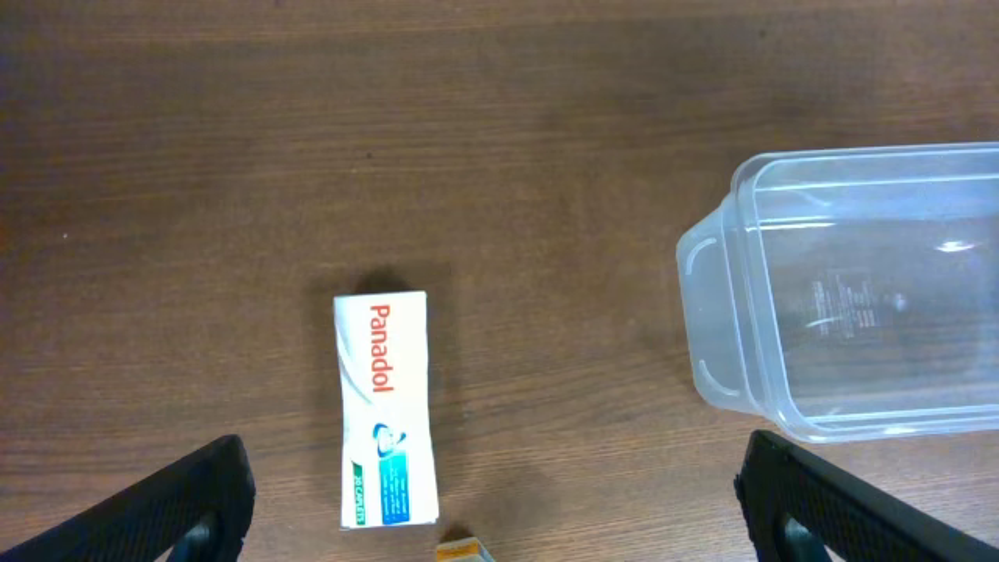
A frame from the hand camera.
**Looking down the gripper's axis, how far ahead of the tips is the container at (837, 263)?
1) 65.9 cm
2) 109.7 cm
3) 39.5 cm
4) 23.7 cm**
4

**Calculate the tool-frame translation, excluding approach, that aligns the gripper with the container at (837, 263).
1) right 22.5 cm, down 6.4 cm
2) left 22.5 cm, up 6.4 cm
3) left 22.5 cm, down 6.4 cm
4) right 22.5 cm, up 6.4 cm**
1

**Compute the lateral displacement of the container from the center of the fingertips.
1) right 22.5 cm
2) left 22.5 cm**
1

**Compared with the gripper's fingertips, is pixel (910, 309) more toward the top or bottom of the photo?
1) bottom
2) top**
2

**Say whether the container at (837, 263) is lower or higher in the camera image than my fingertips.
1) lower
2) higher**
2

